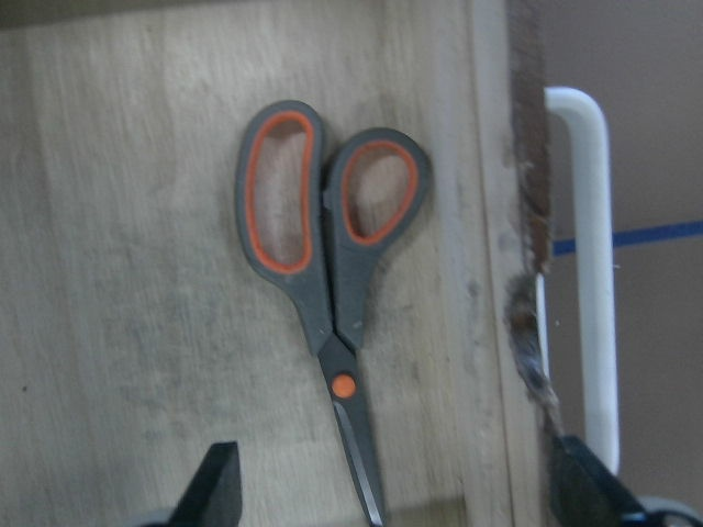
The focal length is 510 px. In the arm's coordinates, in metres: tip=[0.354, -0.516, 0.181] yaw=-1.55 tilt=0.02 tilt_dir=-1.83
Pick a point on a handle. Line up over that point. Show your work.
Handle: at (301, 279)
Where the gripper would land: (379, 379)
Offset right in the picture ≈ -0.032 m
Offset up in the picture ≈ 0.048 m
Picture right, in the arm's axes = (cos(yaw), sin(yaw)) = (cos(-1.55), sin(-1.55)) = (0.021, -1.000)
Picture up, in the arm's axes = (-sin(yaw), cos(yaw)) = (1.000, 0.021)
Move = offset right × picture right + offset up × picture up = -0.032 × (0.021, -1.000) + 0.048 × (1.000, 0.021) = (0.047, 0.033) m
New position = tip + move = (0.354, -0.516) + (0.047, 0.033) = (0.401, -0.483) m
Distance to move = √(0.047² + 0.033²) = 0.057 m
Lined up to begin with (within 0.02 m)? 0.057 ≥ 0.02, so no
